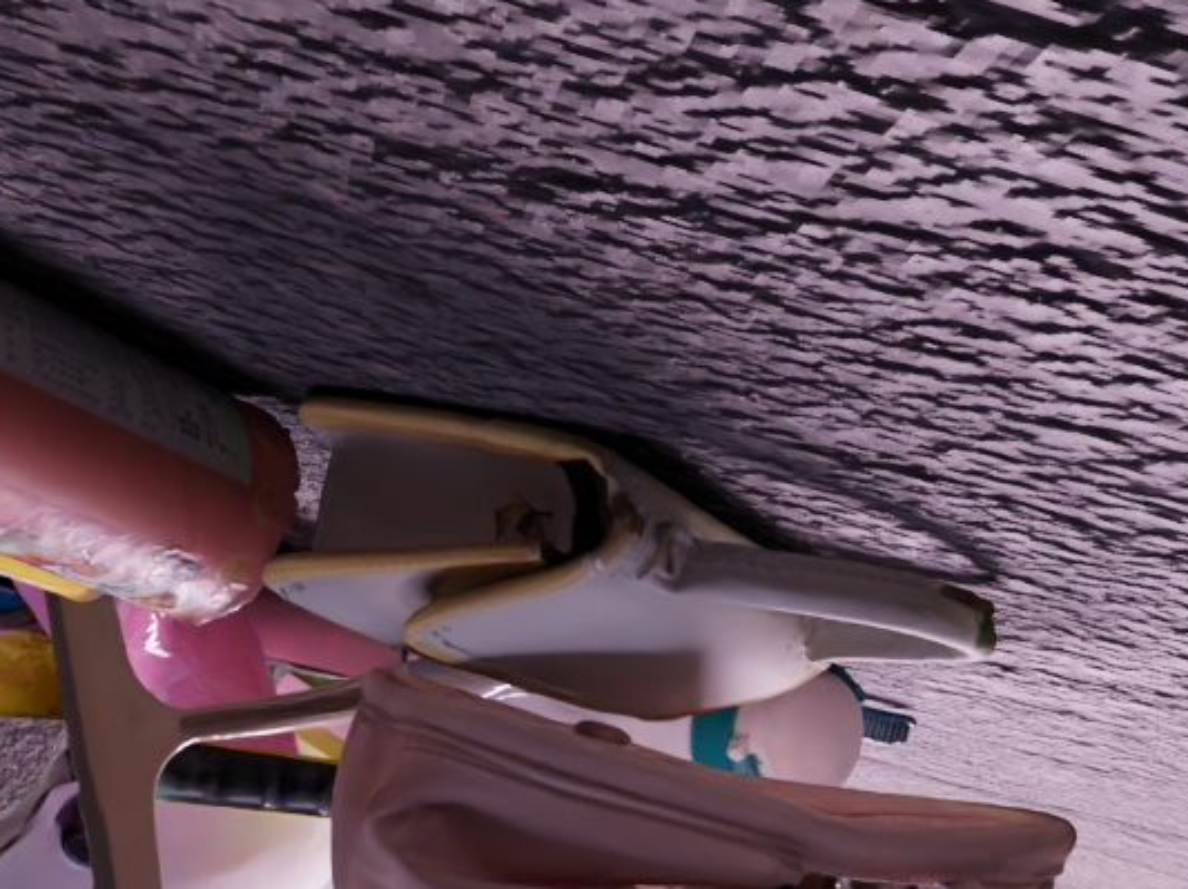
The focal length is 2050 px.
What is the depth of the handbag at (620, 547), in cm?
57.6
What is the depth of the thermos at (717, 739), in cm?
85.9
